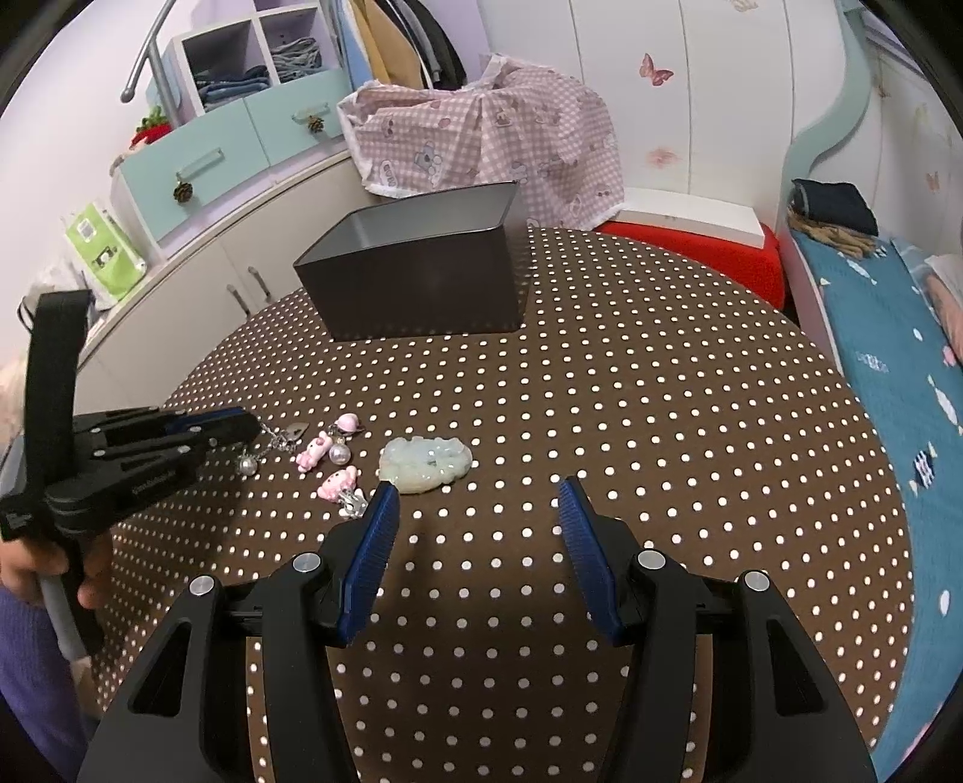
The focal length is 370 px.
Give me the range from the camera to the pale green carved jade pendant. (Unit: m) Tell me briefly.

Estimated at 0.164 meters.

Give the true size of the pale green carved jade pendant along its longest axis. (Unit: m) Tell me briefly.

Probably 0.044 meters.

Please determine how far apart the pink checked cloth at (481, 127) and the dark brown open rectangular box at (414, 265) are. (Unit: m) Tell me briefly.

Just about 0.676 meters.

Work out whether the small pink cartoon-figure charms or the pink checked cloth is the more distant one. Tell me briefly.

The pink checked cloth, I'd say.

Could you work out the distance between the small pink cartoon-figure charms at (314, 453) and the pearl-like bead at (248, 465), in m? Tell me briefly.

Best guess: 0.053 meters.

